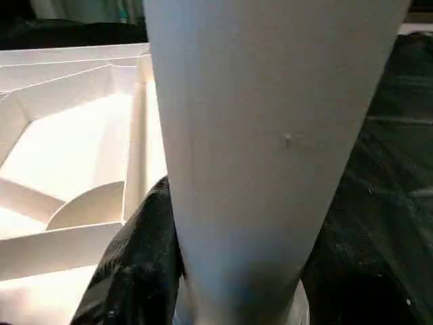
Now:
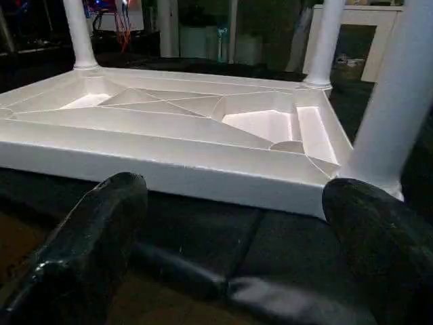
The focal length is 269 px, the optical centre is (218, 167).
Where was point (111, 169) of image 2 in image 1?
out of view
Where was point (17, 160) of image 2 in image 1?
out of view
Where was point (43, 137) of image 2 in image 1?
out of view
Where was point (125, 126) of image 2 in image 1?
out of view
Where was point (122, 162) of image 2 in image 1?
out of view
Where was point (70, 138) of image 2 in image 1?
out of view
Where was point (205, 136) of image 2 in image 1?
out of view
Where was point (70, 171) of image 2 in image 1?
out of view
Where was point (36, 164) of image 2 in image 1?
out of view
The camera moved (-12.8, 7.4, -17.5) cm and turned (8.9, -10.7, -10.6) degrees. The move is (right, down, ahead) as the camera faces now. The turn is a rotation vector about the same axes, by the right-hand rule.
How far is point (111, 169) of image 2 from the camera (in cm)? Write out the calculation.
Same point in image 1: out of view, so can't triangulate
Depth by eye ≈ 23.9 cm
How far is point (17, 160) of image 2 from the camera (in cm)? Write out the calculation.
Same point in image 1: out of view, so can't triangulate
Depth by eye ≈ 26.2 cm
